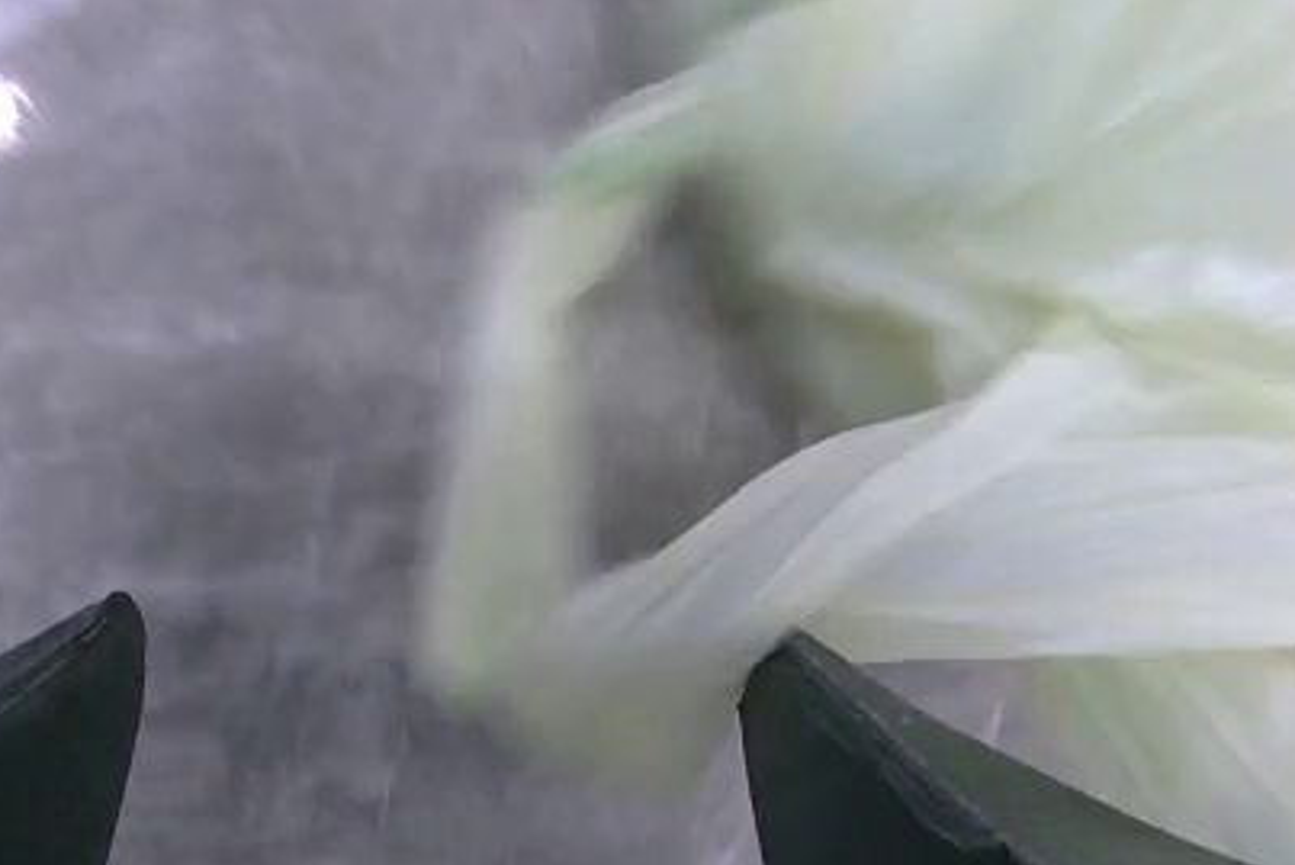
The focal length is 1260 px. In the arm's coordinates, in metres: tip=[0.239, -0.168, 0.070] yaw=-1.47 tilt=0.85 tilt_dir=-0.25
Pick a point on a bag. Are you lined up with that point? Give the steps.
Bag: at (1094, 94)
Where the gripper would land if lowered vertically: (319, 564)
Error right in the image ≈ 0.121 m
Error up in the image ≈ 0.078 m
Image right, in the arm's axes = (cos(yaw), sin(yaw)) = (cos(-1.47), sin(-1.47)) = (0.101, -0.995)
Image up, in the arm's axes = (-sin(yaw), cos(yaw)) = (0.995, 0.101)
Move = error right × image right + error up × image up = 0.121 × (0.101, -0.995) + 0.078 × (0.995, 0.101) = (0.090, -0.113) m
New position = tip + move = (0.239, -0.168) + (0.090, -0.113) = (0.329, -0.281) m
Length of the move = √(0.090² + (-0.113)²) = 0.144 m
Lined up (within 0.02 m)? 0.144 ≥ 0.02, so no
